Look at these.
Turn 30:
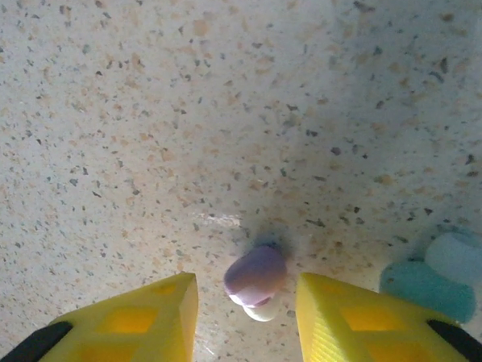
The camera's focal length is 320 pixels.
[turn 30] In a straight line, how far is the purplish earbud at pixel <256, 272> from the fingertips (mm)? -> 6
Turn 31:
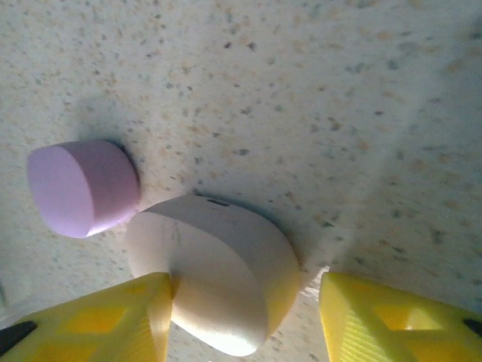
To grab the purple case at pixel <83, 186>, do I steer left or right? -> left
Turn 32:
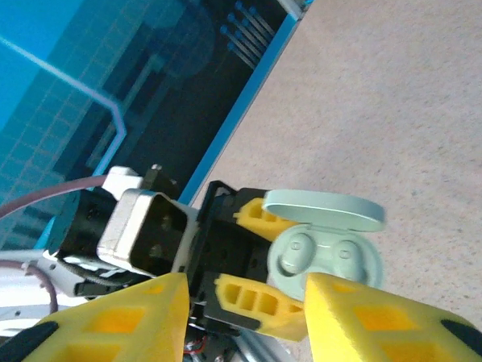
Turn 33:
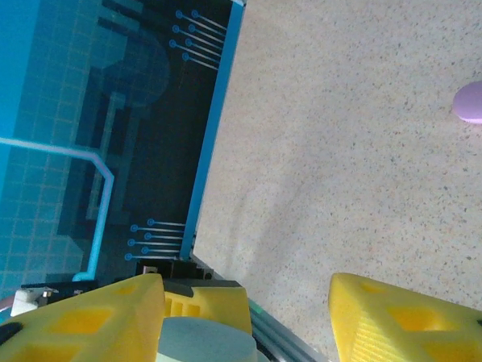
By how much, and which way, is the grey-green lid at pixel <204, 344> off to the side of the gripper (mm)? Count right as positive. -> -16
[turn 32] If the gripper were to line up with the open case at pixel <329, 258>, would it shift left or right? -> right
